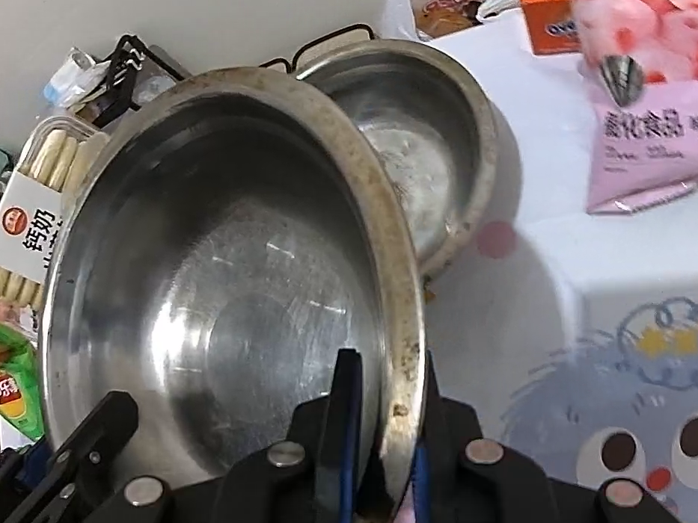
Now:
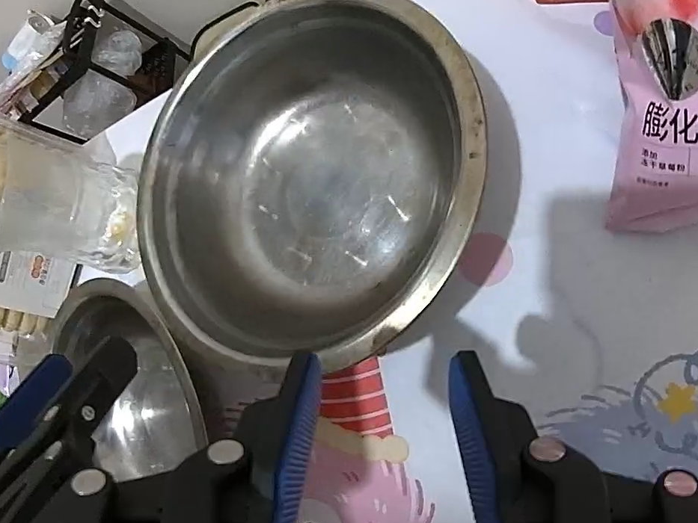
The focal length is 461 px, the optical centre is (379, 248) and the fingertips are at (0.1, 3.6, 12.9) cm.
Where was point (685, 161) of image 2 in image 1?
[635, 151]
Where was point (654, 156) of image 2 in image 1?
[613, 150]
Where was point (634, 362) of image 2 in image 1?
[614, 311]
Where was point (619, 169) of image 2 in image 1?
[592, 168]
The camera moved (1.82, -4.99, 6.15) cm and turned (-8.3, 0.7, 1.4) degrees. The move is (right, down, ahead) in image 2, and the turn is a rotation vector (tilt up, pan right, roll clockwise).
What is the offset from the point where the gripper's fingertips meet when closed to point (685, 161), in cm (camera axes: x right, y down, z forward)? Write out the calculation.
In image 1: (635, 151)
Lens distortion: large, but it has little effect on this depth
Without the rotation = (635, 151) rotated by (8.3, -0.7, -1.4) degrees = (635, 73)
Disparity in y = 73 - 161 = -88 px
Pixels from centre = 73 - 248 = -175 px
Depth = (focal length × move down - pixels from centre × move ahead) / disparity = (461 × (-4.99) - (-175) × 6.15) / (-88) = (-2300.39 - (-1076.25)) / (-88) = -1224.14 / (-88) = 13.9 cm
Right of the camera ≈ 11.2 cm
Down from the camera ≈ -3.2 cm
Offset = (right, down, depth) - fingertips = (11.2, -3.2, 13.9) - (0.1, 3.6, 12.9) = (11.1, -6.8, 1.0) cm
Between the fingers? no
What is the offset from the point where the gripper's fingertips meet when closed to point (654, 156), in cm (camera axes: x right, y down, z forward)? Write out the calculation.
In image 1: (613, 150)
Lens distortion: large, but it has little effect on this depth
Without the rotation = (613, 150) rotated by (8.3, -0.7, -1.4) degrees = (613, 72)
Disparity in y = 72 - 156 = -84 px
Pixels from centre = 72 - 248 = -176 px
Depth = (focal length × move down - pixels from centre × move ahead) / disparity = (461 × (-4.99) - (-176) × 6.15) / (-84) = (-2300.39 - (-1082.4)) / (-84) = -1217.99 / (-84) = 14.5 cm
Right of the camera ≈ 10.1 cm
Down from the camera ≈ -3.4 cm
Offset = (right, down, depth) - fingertips = (10.1, -3.4, 14.5) - (0.1, 3.6, 12.9) = (10.0, -7.0, 1.6) cm
Between the fingers? no
